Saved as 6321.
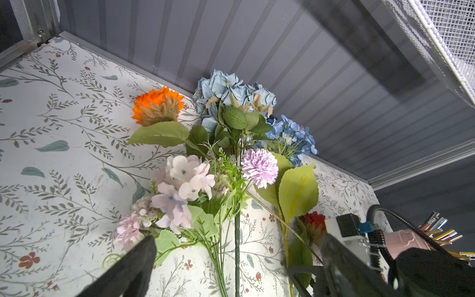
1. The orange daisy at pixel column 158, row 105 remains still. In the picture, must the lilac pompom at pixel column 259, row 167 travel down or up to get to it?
up
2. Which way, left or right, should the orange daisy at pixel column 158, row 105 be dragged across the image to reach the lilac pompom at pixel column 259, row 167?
right
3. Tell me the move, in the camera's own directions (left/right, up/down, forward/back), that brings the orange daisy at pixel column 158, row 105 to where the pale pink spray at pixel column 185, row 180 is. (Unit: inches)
3 inches to the right / 4 inches down / 4 inches back
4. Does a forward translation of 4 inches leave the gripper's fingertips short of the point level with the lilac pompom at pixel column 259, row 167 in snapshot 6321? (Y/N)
Y
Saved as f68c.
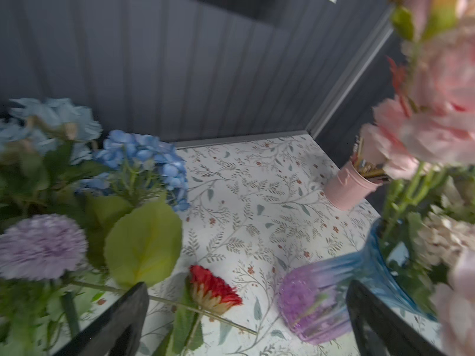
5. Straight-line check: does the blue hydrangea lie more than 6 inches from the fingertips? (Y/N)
Y
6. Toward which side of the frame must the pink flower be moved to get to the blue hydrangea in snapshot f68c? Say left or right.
left
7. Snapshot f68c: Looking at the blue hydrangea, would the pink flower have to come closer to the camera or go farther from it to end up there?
farther
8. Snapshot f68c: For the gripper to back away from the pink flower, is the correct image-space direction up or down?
down
